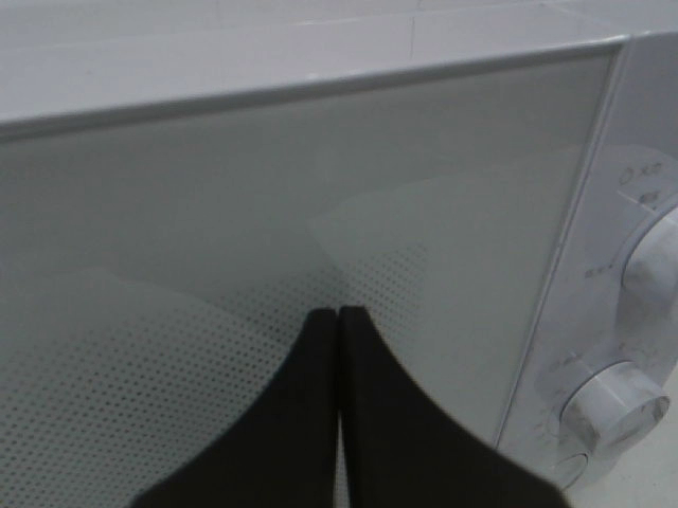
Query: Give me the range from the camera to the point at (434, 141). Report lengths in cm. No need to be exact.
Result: Roughly 12 cm.
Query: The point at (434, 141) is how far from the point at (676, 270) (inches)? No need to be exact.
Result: They're about 4 in apart.
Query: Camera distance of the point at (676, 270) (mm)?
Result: Around 156 mm.
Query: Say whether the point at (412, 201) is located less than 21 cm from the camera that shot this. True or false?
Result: true
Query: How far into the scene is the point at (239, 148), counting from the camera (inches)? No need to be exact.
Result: Looks like 4 in.
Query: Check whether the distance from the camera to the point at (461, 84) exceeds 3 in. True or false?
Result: true
